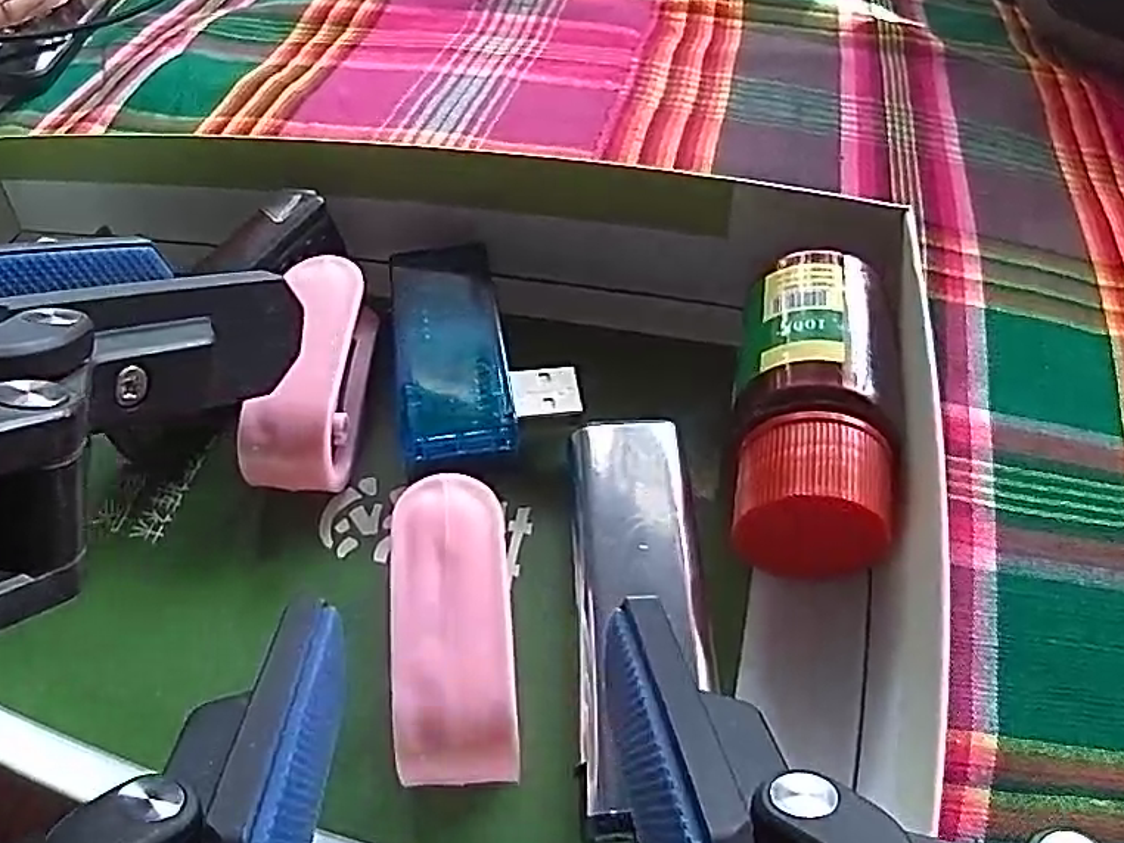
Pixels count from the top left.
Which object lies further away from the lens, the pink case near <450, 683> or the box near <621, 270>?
the box
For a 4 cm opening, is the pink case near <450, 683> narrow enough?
yes
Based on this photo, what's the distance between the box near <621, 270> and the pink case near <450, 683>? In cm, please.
10.4 cm
